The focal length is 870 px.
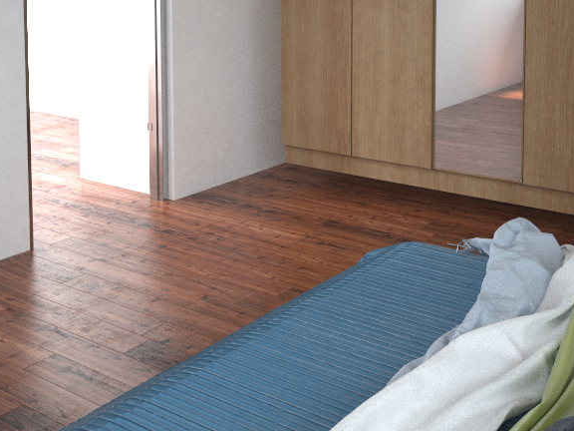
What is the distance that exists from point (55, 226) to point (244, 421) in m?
2.40

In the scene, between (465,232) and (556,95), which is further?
(465,232)

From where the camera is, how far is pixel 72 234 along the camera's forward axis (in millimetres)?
4029

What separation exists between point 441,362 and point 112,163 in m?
3.06

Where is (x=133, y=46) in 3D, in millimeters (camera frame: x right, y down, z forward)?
(-810, -875, 4501)

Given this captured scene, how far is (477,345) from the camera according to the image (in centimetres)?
219

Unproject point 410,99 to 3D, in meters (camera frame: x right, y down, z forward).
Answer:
(0.60, -0.56, 4.31)

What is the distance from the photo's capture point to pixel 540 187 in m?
4.08

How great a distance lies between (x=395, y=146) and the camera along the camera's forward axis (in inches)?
174

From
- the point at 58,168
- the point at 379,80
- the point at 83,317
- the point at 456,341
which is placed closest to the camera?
the point at 456,341

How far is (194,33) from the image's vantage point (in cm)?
446

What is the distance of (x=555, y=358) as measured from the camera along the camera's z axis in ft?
7.47

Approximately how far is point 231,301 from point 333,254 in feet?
2.15

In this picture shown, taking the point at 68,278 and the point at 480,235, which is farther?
the point at 480,235

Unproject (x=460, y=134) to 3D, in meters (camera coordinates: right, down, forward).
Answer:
(0.82, -0.39, 4.23)

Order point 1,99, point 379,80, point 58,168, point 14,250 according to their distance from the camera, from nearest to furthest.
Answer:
point 1,99
point 14,250
point 379,80
point 58,168

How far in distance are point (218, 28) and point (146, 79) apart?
1.60 feet

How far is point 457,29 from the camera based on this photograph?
13.4 feet

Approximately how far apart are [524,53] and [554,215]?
2.93 ft

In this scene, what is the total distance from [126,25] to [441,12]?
5.37 ft

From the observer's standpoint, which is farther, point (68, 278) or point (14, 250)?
point (14, 250)

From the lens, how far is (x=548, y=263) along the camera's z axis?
2789 mm

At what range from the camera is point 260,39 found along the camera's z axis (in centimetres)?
495
